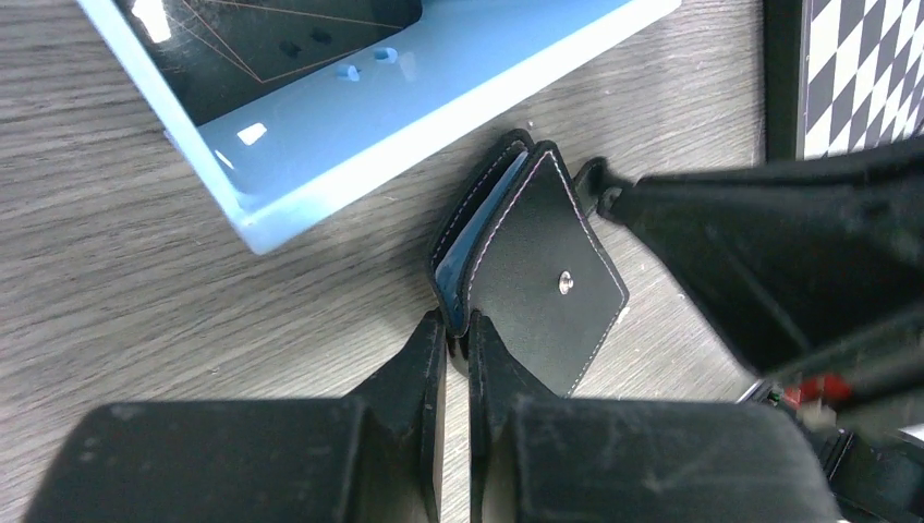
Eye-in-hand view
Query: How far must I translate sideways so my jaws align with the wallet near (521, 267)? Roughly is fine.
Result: 1 in to the right.
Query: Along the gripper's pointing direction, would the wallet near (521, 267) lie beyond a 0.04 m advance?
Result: No.
